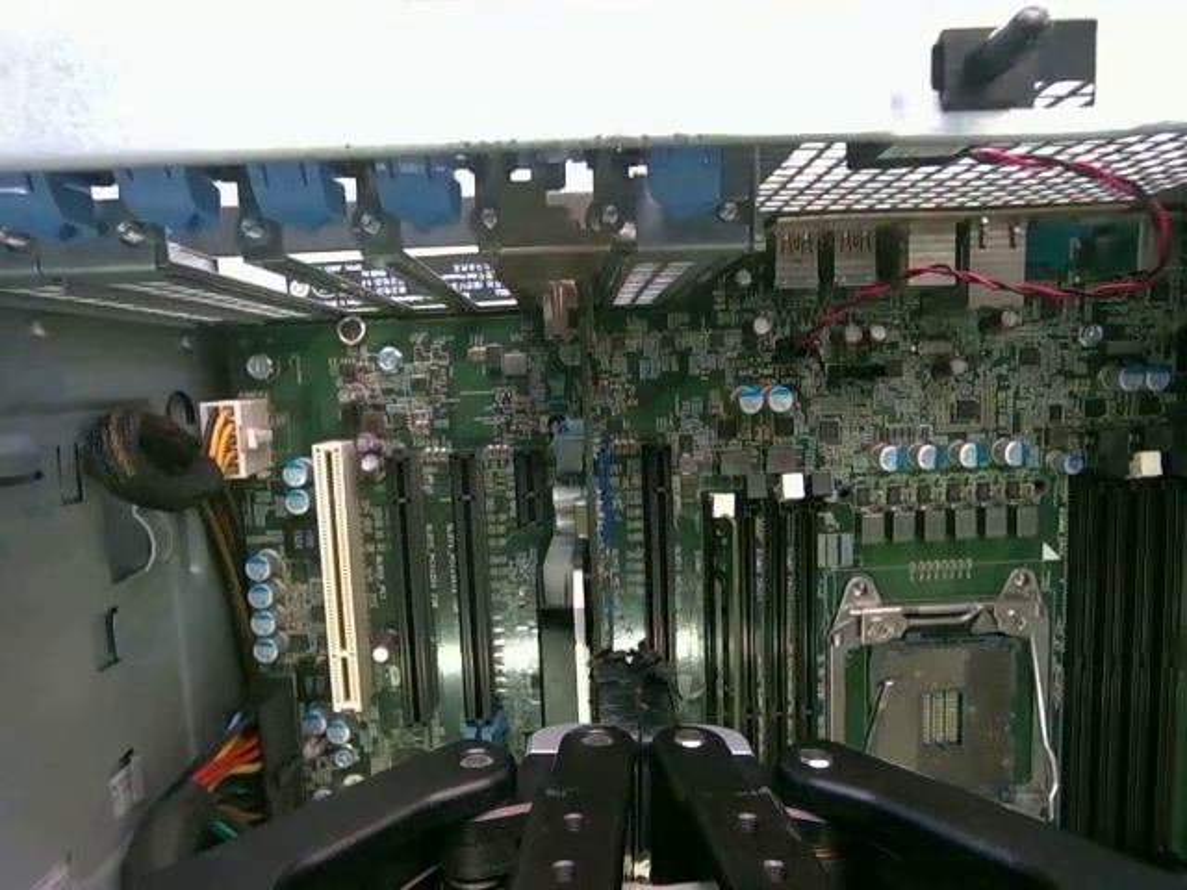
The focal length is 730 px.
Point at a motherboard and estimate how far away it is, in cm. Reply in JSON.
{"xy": [829, 533], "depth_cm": 24.3}
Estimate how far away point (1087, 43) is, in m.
0.085
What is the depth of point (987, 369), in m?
0.239
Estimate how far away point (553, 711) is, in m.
0.171
